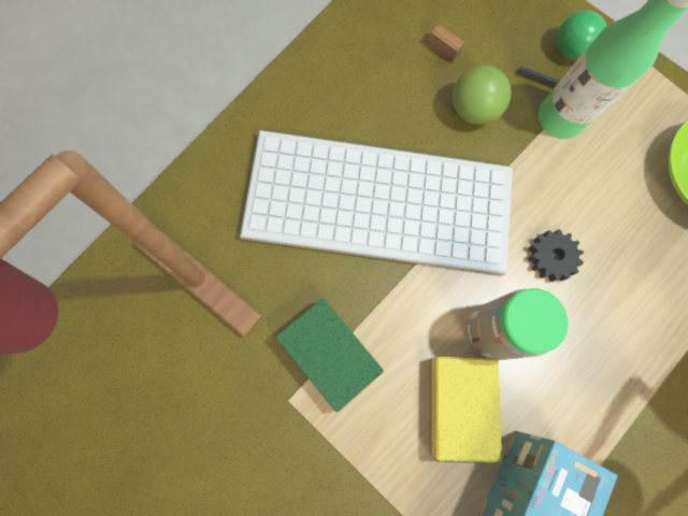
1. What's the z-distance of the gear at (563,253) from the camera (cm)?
59.2 centimetres
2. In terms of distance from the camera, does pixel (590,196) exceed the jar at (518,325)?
yes
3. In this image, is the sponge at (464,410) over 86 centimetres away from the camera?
no
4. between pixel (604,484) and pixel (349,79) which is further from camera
pixel (349,79)
